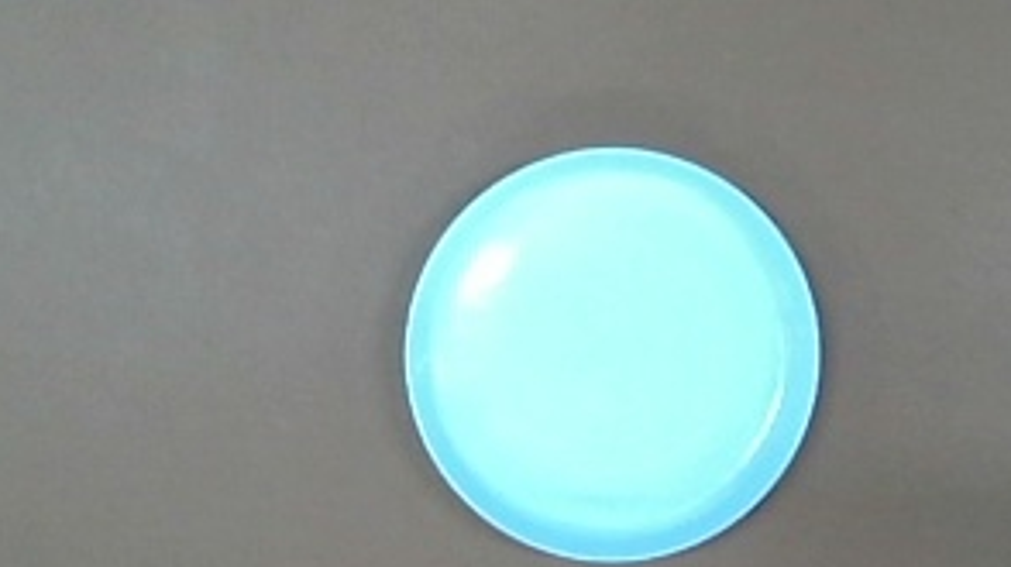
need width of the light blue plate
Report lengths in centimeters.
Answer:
18.6cm
